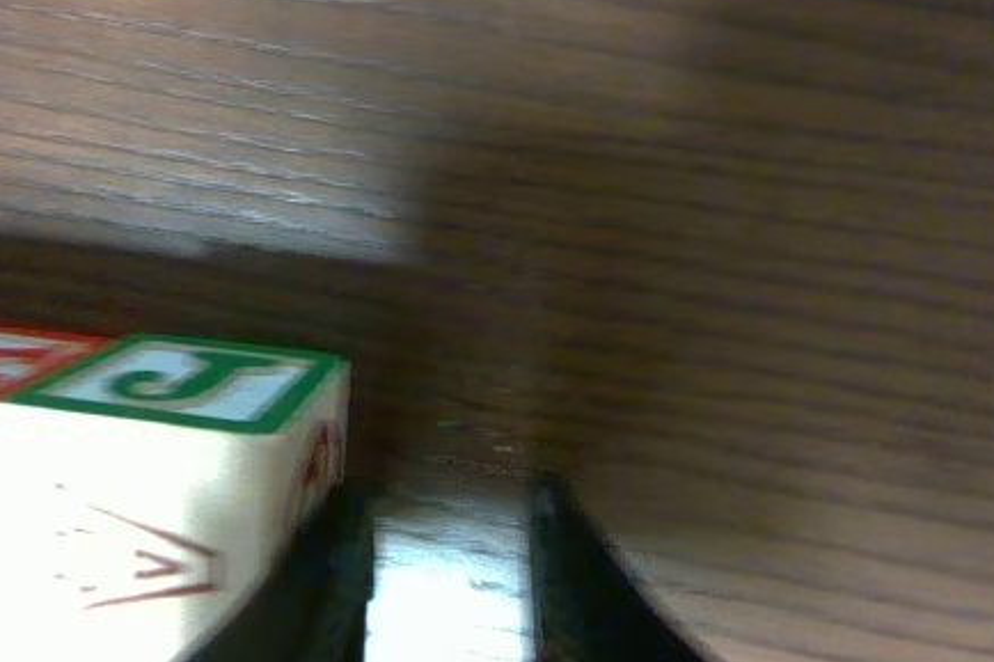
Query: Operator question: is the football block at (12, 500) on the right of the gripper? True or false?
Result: false
